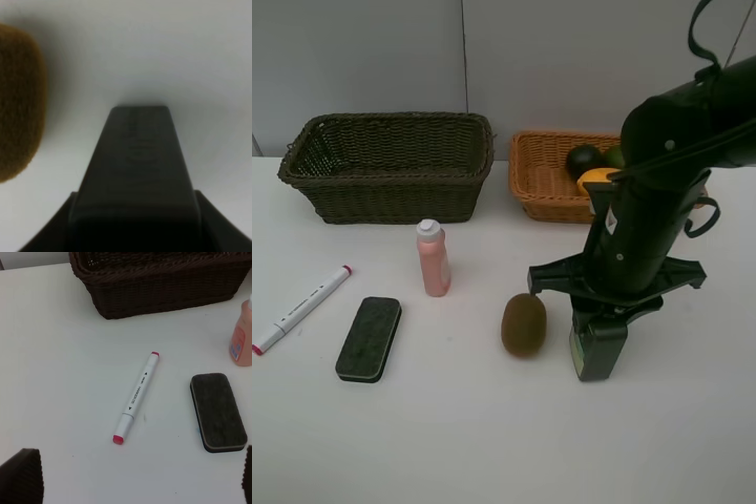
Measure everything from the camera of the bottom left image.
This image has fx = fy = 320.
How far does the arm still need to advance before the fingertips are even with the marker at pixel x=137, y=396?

~11.9 inches

